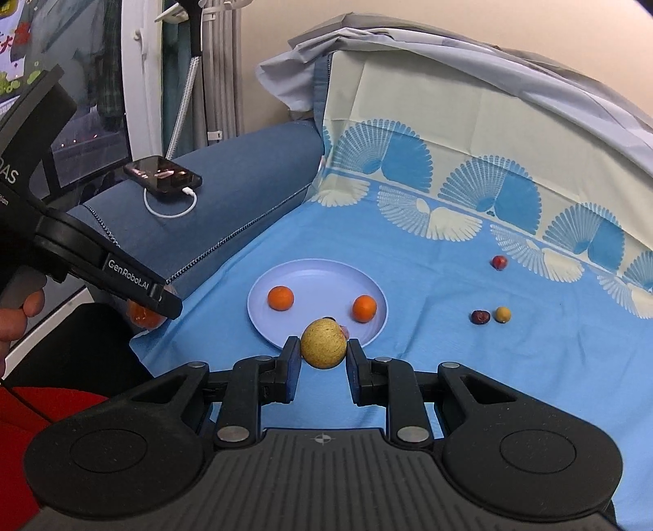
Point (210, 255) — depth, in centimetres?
~47.7 centimetres

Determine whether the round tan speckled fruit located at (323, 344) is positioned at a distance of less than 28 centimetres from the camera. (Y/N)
Y

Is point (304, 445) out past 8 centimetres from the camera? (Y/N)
N

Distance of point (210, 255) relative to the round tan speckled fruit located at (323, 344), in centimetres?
~40.0 centimetres

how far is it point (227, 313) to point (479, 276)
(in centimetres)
~45.1 centimetres

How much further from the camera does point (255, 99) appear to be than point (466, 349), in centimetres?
~62.7 centimetres

